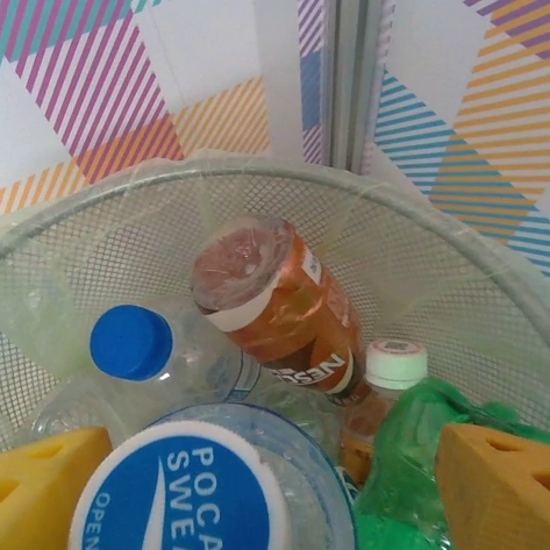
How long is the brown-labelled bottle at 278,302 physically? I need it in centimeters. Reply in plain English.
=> Looks like 10.3 centimetres.
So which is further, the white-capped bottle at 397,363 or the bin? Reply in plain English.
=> That would be the white-capped bottle.
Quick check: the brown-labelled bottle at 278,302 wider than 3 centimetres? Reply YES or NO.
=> YES
